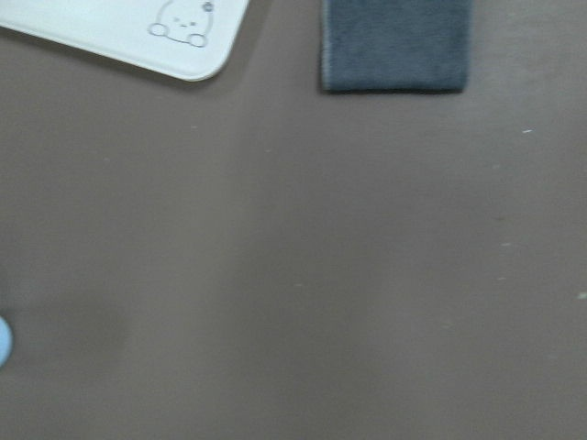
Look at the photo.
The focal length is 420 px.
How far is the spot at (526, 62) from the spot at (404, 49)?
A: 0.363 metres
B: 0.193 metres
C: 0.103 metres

C

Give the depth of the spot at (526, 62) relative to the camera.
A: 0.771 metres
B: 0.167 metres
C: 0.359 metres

C

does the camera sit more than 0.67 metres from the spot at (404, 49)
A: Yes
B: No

B

